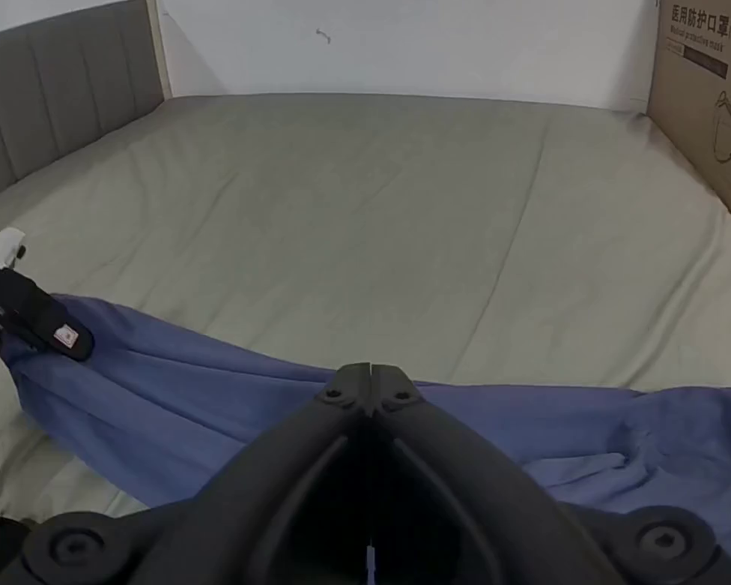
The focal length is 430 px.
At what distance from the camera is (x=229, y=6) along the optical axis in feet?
3.337

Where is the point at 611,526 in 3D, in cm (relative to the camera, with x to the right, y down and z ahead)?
(4.1, 4.3, 6.0)

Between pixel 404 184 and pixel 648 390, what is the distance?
45.9 cm

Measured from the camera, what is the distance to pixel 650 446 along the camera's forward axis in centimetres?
28.0

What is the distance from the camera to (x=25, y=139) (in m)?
0.759

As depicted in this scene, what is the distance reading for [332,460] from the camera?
8.1cm

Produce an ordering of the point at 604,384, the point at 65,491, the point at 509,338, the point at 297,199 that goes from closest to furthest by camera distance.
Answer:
the point at 65,491 < the point at 604,384 < the point at 509,338 < the point at 297,199

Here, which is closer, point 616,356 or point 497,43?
point 616,356

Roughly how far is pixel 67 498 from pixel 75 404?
8.3 cm

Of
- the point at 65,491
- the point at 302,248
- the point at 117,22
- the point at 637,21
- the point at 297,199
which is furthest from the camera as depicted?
the point at 117,22

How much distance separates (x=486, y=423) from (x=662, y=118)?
968mm

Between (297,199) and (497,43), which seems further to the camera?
(497,43)

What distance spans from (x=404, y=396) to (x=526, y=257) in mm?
441

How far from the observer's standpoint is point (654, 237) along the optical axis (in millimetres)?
502

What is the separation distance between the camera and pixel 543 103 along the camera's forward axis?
972 millimetres

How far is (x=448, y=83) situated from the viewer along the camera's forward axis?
1036 mm

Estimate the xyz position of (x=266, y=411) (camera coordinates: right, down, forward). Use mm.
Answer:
(-77, 96, 329)

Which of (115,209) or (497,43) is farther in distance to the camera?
(497,43)

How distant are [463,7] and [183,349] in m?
1.015

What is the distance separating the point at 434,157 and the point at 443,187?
0.390ft

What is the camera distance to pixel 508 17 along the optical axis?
87.7 centimetres

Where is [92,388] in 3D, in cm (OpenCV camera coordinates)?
(-23.0, 9.5, 31.8)

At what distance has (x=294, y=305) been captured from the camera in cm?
45.2
